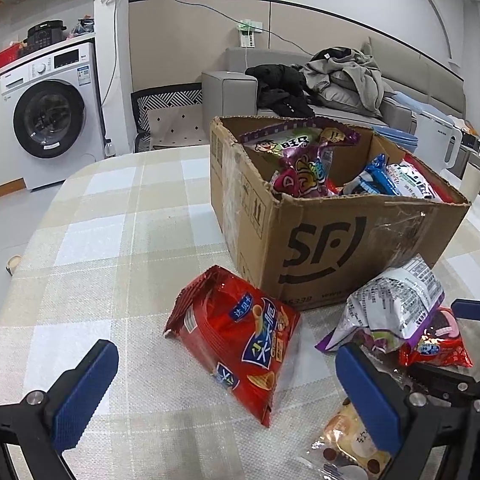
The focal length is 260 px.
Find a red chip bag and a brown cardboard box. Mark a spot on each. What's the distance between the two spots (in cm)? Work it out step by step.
Red chip bag: at (239, 336), depth: about 17.2 cm
Brown cardboard box: at (362, 251), depth: about 20.9 cm
Gap across the image: about 12.7 cm
Depth gap = 20.9 - 17.2 = 3.7 cm
Straight-line distance = sqrt(gap across the image^2 + depth gap^2) = sqrt(12.7^2 + 3.7^2) = 13.2 cm
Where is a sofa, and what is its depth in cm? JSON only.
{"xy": [229, 95], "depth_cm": 151.1}
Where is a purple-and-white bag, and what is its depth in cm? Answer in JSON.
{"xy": [392, 307], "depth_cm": 16.7}
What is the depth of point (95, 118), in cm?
163.6
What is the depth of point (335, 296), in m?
0.257
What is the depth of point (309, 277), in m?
0.220
